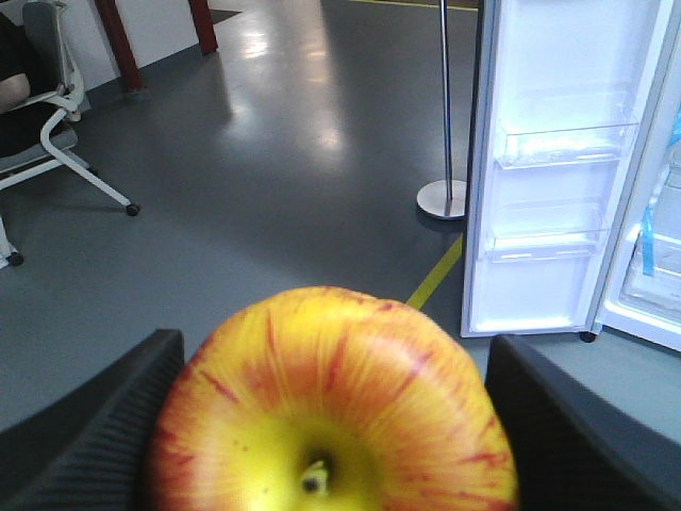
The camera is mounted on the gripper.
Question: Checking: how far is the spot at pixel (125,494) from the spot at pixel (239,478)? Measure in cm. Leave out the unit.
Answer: 1.8

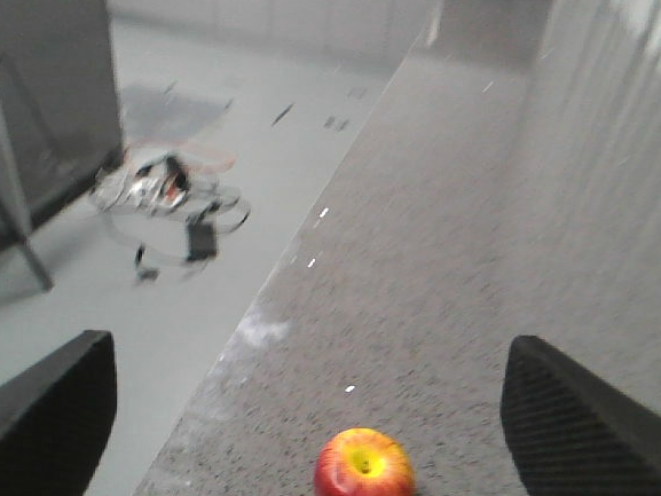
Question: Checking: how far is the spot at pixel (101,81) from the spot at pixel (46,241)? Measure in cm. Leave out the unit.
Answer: 65.0

